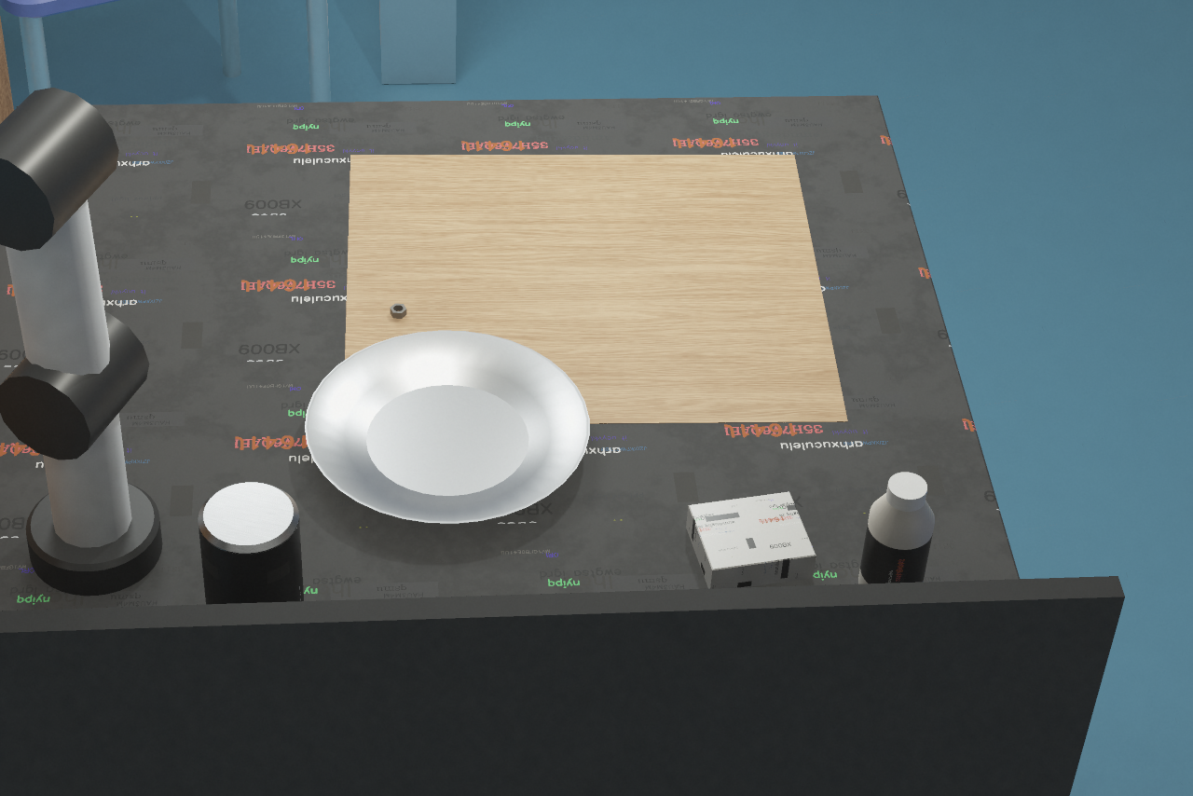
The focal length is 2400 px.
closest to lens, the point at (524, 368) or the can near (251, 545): the can near (251, 545)
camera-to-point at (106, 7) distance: 3.78 m
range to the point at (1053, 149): 3.61 m
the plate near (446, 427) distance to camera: 2.00 m
